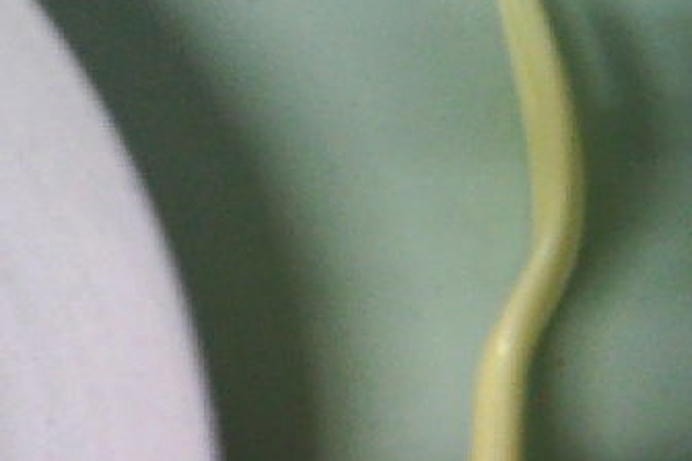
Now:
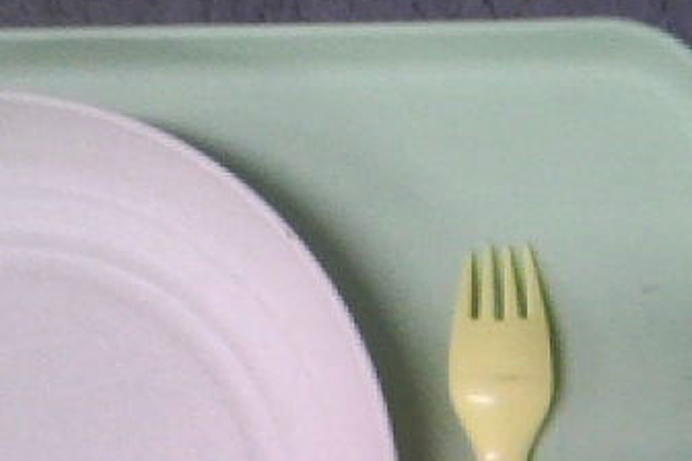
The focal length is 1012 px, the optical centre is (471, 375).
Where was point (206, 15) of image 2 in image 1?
out of view
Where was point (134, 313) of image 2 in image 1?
out of view
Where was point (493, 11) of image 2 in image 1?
out of view
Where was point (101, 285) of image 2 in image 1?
out of view
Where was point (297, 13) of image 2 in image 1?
out of view
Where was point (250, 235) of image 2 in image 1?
out of view
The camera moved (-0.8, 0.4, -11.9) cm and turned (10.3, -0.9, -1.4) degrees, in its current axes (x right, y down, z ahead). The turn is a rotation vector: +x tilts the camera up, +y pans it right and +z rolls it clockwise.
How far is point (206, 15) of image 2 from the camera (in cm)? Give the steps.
Same point in image 1: out of view, so can't triangulate
Depth by eye ~ 29.2 cm
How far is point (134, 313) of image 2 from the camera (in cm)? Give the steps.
Same point in image 1: out of view, so can't triangulate
Depth by eye ~ 26.5 cm
